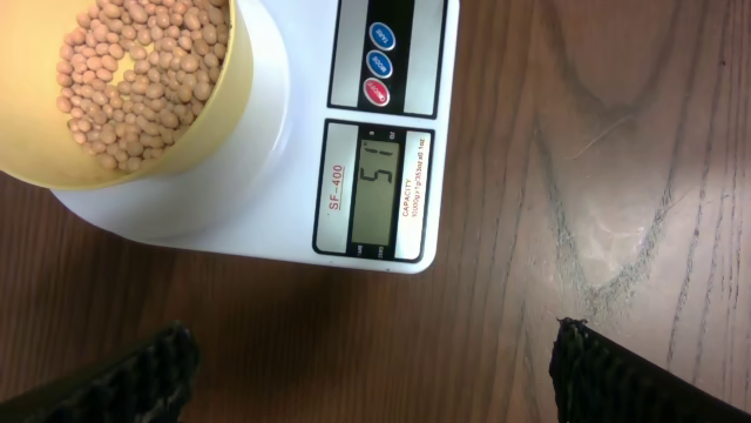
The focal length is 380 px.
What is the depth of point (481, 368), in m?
0.200
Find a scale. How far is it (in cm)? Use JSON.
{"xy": [313, 193], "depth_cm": 19.4}
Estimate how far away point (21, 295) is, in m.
0.232
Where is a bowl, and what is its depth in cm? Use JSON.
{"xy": [42, 158], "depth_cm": 16.1}
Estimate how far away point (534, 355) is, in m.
0.198
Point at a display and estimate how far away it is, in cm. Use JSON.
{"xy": [379, 152], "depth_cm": 19.6}
